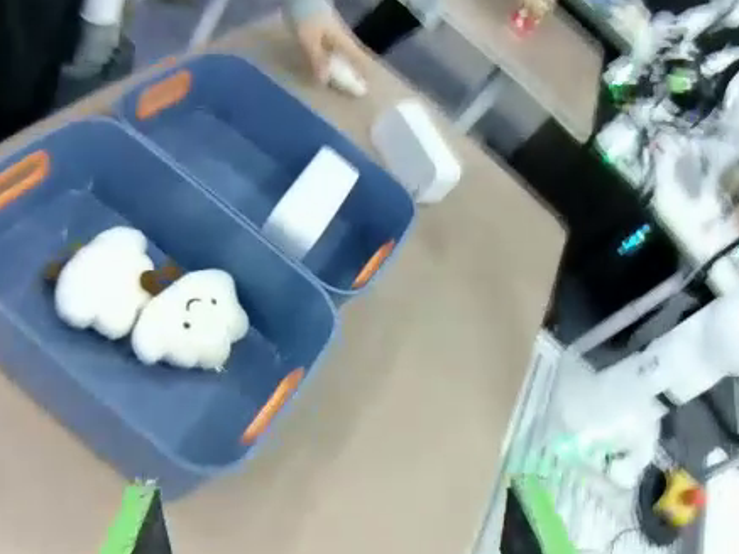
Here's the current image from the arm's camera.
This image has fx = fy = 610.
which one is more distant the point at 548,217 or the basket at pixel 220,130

the point at 548,217

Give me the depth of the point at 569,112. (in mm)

1754 mm

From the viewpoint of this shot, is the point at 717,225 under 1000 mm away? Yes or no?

no

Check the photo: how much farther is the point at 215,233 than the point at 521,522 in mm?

377 mm

